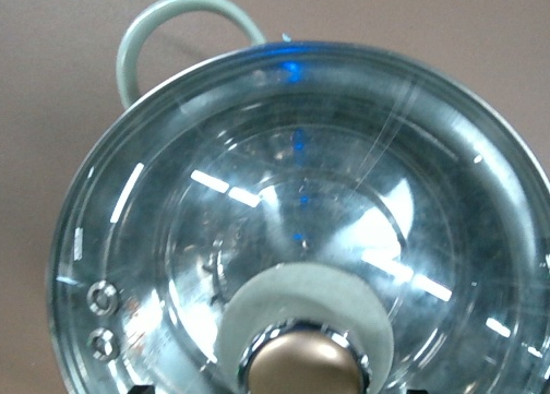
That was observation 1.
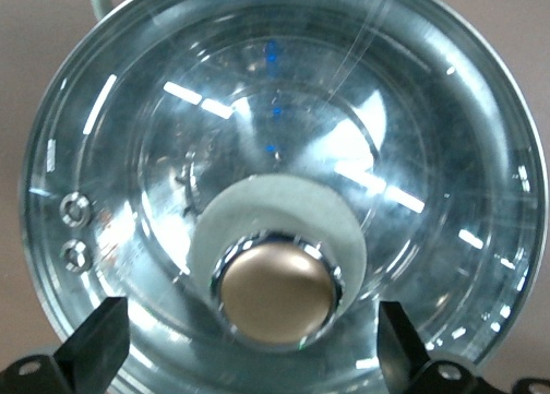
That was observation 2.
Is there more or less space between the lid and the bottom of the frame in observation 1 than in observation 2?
less
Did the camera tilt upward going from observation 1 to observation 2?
no
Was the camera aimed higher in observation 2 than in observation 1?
no
